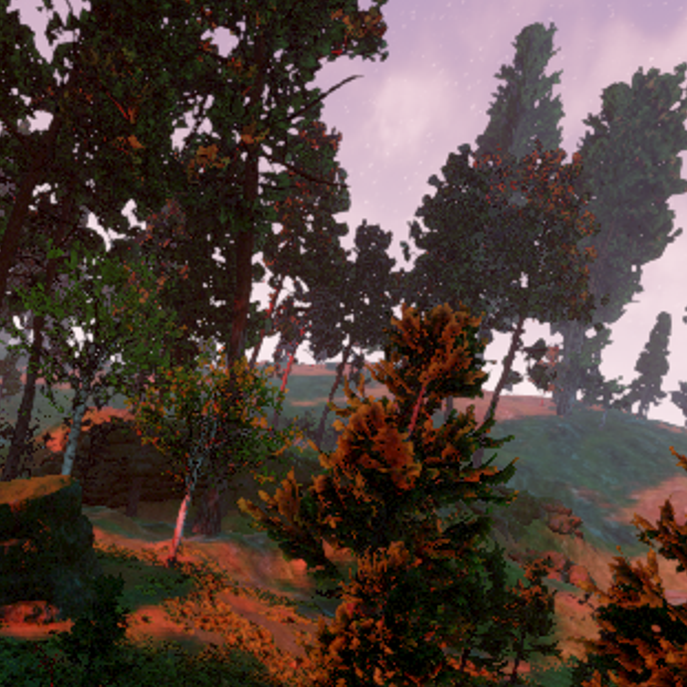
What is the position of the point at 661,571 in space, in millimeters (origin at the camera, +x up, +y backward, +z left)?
(-21048, -67611, -28170)

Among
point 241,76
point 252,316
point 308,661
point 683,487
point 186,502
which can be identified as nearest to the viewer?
point 308,661

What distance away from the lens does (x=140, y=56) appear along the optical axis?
4221 centimetres

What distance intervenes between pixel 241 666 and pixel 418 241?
51656 millimetres

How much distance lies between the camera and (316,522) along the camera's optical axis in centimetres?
2086

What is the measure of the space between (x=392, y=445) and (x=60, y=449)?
4505 cm

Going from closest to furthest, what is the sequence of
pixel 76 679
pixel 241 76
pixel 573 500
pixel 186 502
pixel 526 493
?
pixel 76 679 < pixel 186 502 < pixel 241 76 < pixel 526 493 < pixel 573 500

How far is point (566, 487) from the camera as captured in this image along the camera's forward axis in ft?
266

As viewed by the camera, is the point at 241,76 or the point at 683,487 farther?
the point at 683,487

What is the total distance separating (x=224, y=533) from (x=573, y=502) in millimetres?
47356

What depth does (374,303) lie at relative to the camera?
72667mm

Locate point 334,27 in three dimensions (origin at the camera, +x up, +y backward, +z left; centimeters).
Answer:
(1904, -4723, 105)

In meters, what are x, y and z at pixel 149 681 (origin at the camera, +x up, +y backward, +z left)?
(-10.74, -20.55, 6.13)

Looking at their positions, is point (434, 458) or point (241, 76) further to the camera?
point (241, 76)

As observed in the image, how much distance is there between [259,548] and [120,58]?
94.5 feet

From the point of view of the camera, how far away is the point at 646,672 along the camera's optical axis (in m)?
10.4

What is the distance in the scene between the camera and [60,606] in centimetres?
2297

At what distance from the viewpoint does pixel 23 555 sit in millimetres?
22570

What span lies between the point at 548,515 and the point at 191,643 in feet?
162

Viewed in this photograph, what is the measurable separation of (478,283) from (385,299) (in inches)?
339

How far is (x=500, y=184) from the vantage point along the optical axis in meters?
80.1

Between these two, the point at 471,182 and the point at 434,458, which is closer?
the point at 434,458

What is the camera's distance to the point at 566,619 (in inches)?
1798
